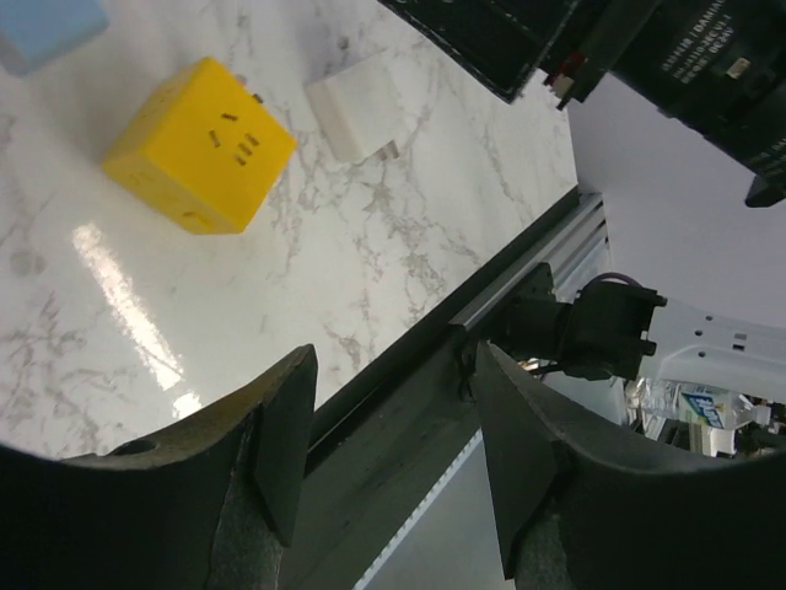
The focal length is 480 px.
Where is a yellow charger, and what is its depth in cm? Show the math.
Position in the image: (203, 153)
Endpoints: (144, 105), (265, 195)
Span in the image = √((265 − 144)² + (195 − 105)²) = 151 px
Actual span ≈ 7.2 cm
Distance from the camera = focal length × actual span ÷ span in the image = 480 × 7.2 ÷ 151 = 22.9 cm
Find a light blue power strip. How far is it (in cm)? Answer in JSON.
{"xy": [39, 30], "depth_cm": 19.5}
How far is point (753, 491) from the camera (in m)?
0.038
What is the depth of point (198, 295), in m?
0.280
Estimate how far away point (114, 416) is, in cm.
25.1
